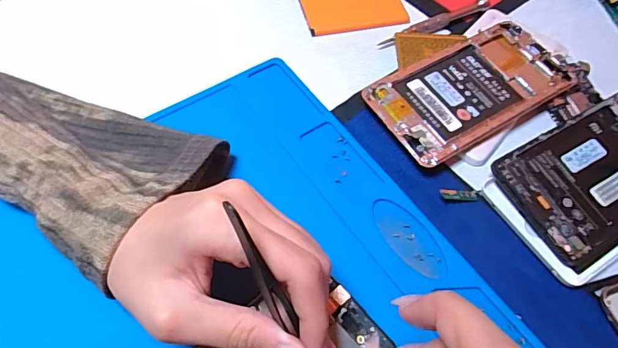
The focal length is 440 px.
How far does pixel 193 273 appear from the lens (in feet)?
0.586

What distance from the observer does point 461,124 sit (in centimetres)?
28.7

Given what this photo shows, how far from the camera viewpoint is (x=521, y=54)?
0.322 m

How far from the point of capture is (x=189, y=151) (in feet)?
0.814

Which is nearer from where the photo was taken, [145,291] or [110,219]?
[145,291]

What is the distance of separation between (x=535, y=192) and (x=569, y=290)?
0.188 feet

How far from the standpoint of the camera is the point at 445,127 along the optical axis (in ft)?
0.936

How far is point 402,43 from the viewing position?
32.6cm

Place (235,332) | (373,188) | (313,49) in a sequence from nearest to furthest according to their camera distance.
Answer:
(235,332) < (373,188) < (313,49)

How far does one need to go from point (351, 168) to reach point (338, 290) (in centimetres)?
8.2

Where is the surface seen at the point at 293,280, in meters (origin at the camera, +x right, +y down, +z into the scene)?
(-0.006, 0.040, 0.164)

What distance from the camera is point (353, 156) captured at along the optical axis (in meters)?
0.287

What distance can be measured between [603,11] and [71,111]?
425mm

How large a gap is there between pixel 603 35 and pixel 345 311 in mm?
325

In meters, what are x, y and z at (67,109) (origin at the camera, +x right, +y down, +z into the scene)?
(-0.155, -0.041, 0.285)

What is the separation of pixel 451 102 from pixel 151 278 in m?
0.217

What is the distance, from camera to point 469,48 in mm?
321

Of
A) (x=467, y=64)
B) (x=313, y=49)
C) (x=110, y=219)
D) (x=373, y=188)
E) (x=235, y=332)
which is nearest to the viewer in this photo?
(x=235, y=332)

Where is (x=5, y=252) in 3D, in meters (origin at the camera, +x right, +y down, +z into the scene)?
(-0.170, 0.044, 0.248)

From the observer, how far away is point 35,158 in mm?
217

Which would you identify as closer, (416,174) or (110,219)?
(110,219)

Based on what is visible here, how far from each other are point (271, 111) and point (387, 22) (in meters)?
0.129

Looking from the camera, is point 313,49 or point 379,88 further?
point 313,49
